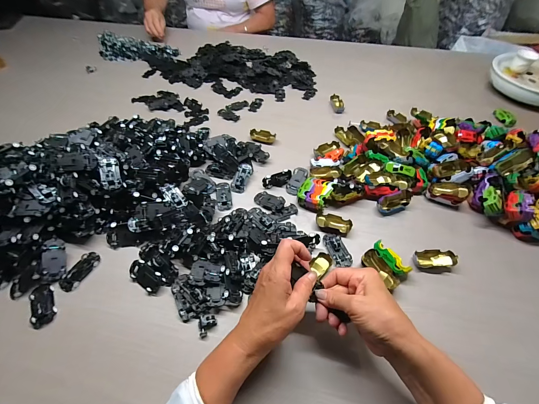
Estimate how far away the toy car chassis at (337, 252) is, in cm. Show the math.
Edge pixels: (327, 234), (347, 267)
Real size ≈ 6.6 cm
Size in the image = sqrt((347 - 327)^2 + (267 - 234)^2) = 39 px
Focal length ≈ 260 px
Depth = focal length * real size / size in the image = 260 * 6.6 / 39 = 44.0 cm
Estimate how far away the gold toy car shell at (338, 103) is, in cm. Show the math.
Edge pixels: (333, 93), (341, 113)
Real size ≈ 6.0 cm
Size in the image = sqrt((341 - 333)^2 + (113 - 93)^2) = 22 px
Depth = focal length * real size / size in the image = 260 * 6.0 / 22 = 70.9 cm
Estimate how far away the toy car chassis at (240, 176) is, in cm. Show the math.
Edge pixels: (248, 163), (235, 192)
Real size ≈ 6.6 cm
Size in the image = sqrt((248 - 235)^2 + (192 - 163)^2) = 32 px
Depth = focal length * real size / size in the image = 260 * 6.6 / 32 = 53.6 cm
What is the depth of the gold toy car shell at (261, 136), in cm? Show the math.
Edge pixels: (249, 133), (275, 139)
Real size ≈ 6.6 cm
Size in the image = sqrt((275 - 249)^2 + (139 - 133)^2) = 27 px
Depth = focal length * real size / size in the image = 260 * 6.6 / 27 = 63.6 cm
